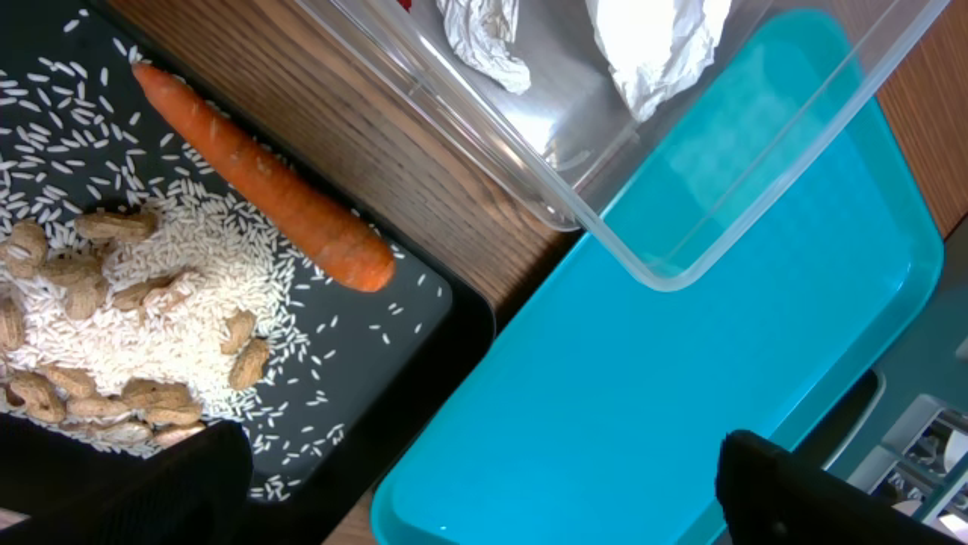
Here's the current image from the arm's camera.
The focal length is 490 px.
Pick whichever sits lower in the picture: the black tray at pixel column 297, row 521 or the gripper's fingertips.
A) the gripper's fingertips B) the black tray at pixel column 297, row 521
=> B
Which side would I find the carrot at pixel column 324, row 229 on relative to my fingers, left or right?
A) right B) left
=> B
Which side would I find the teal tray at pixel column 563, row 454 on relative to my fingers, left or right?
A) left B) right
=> B
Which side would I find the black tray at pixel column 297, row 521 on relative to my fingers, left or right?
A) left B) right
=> A
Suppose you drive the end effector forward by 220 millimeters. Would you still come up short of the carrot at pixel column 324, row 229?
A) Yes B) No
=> B
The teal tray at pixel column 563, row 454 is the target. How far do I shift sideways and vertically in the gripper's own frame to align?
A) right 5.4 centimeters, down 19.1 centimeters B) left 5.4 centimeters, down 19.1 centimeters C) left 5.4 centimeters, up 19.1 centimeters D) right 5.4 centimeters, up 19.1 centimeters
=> A
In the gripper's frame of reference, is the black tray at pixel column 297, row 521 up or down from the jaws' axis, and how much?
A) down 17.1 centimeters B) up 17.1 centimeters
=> A
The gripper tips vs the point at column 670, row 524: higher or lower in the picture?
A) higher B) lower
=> A
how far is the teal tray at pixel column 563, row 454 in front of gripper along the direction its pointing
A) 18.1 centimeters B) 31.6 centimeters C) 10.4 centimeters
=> A
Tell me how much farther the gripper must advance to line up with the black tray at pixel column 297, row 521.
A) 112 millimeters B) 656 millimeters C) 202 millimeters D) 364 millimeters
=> A
